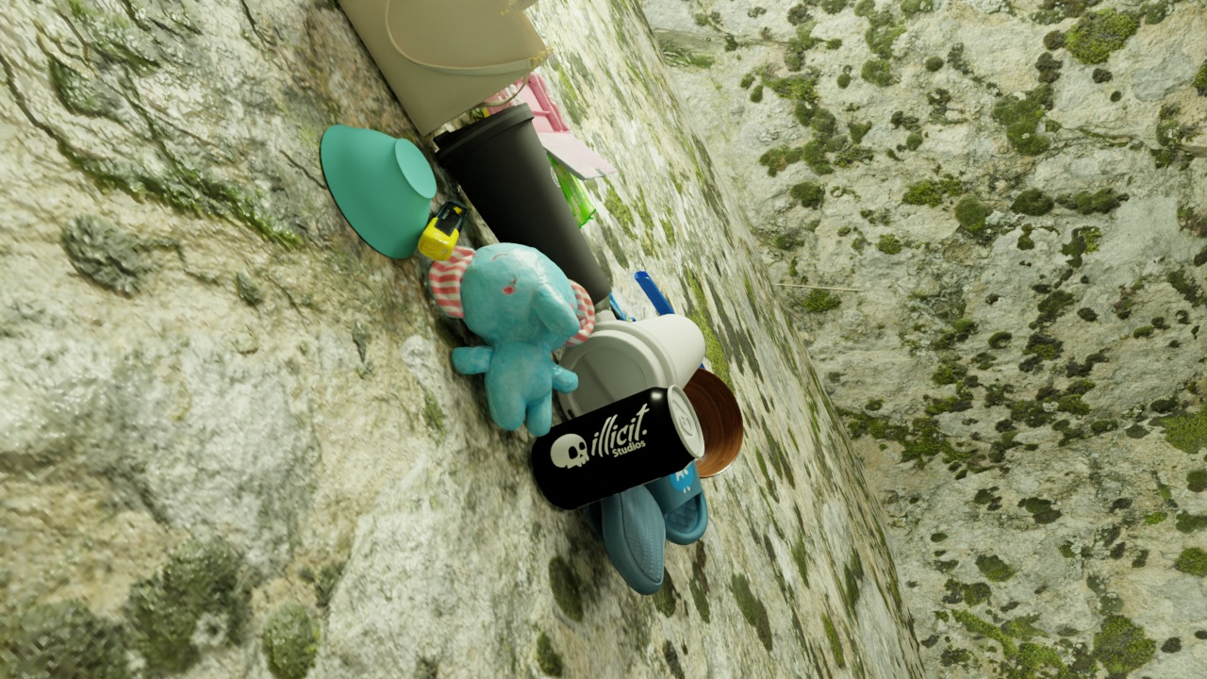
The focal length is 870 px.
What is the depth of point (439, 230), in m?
0.771
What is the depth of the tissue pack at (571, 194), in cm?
116.2
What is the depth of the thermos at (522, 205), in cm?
87.8
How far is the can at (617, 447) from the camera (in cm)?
80.2
